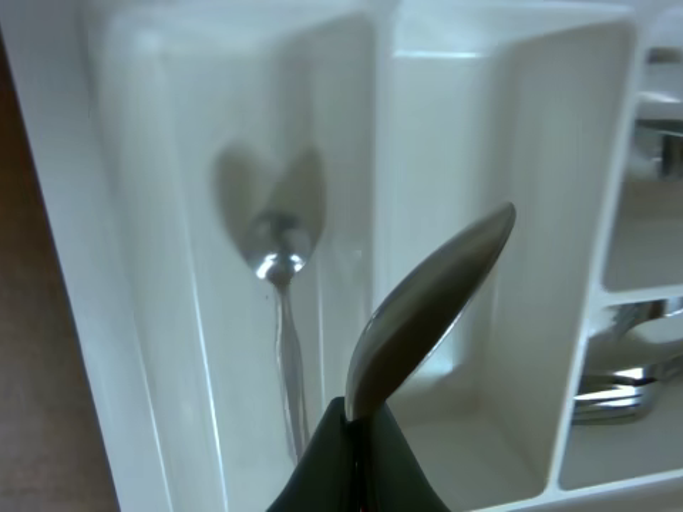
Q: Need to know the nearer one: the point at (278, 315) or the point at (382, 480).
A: The point at (382, 480)
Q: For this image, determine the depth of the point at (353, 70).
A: 6.6 in
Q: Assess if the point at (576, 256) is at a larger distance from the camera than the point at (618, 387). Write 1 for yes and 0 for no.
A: 0
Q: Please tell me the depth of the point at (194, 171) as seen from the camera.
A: 6.8 in
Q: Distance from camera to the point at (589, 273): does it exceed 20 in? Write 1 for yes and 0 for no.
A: 0
